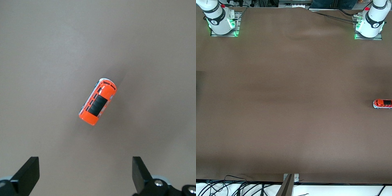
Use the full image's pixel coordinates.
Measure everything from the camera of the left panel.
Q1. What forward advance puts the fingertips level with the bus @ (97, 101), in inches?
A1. 8.7

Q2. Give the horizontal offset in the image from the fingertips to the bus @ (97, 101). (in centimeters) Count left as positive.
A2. -1.4

